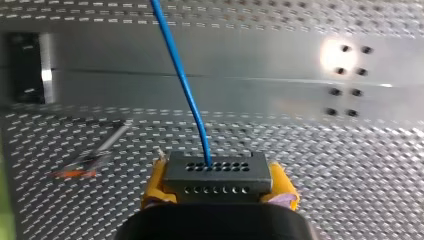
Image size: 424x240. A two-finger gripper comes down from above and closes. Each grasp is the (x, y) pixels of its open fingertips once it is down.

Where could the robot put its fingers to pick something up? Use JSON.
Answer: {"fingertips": [[80, 179], [92, 146]]}

